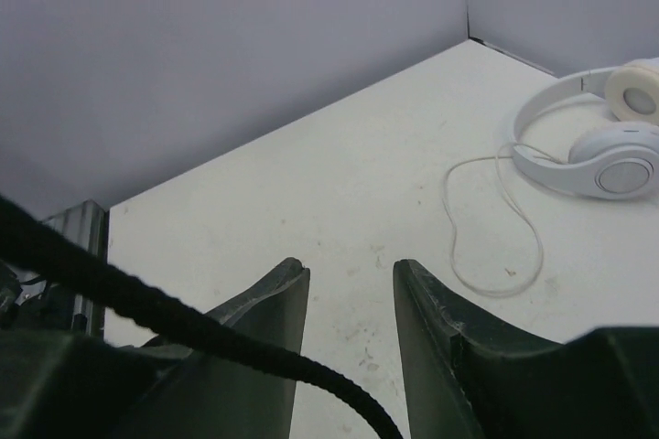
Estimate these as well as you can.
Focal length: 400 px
Question: distance left right from fingers to the all-white headset at (615,166), in inches?
Answer: right 9.9 inches

Question: How far ahead, along the approach direction, is the all-white headset at (615,166) from the gripper fingers, in inches?
Answer: approximately 7.9 inches

